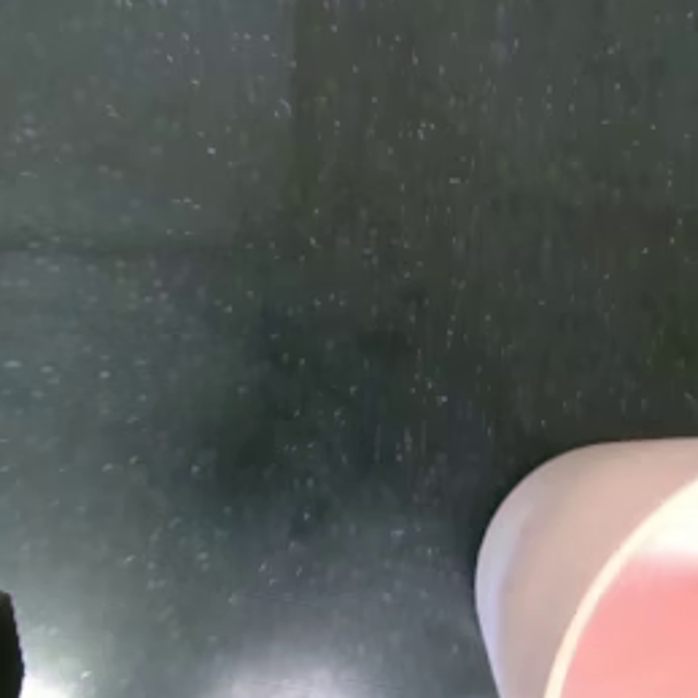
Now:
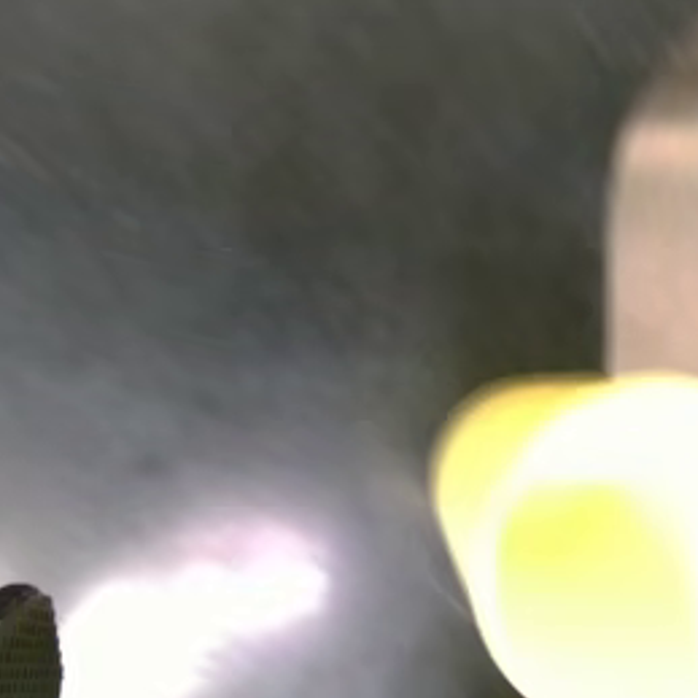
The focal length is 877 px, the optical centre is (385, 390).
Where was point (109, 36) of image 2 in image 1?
[113, 466]
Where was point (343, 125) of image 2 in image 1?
[414, 571]
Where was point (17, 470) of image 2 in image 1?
out of view
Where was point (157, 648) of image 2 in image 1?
out of view
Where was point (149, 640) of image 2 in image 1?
out of view
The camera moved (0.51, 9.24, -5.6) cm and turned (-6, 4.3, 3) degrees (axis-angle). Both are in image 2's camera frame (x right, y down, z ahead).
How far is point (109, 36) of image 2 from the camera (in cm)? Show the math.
Same point in image 1: (113, 466)
Lens distortion: small
Without the rotation = (113, 466) rotated by (6, -4.3, -3) degrees = (42, 391)
Disparity in y = 391 - 36 = 355 px
Pixels from centre = 391 - 390 = 1 px
Depth = (focal length * move down - pixels from centre * move ahead) / disparity = (877 * 9.24 - 1 * (-5.6)) / 355 = (8103.48 - (-5.6)) / 355 = 8109.08 / 355 = 22.8 cm
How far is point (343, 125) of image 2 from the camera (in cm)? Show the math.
Same point in image 1: (414, 571)
Lens distortion: small
Without the rotation = (414, 571) rotated by (6, -4.3, -3) degrees = (355, 477)
Disparity in y = 477 - 125 = 352 px
Pixels from centre = 477 - 390 = 87 px
Depth = (focal length * move down - pixels from centre * move ahead) / disparity = (877 * 9.24 - 87 * (-5.6)) / 352 = (8103.48 - (-487.2)) / 352 = 8590.68 / 352 = 24.4 cm
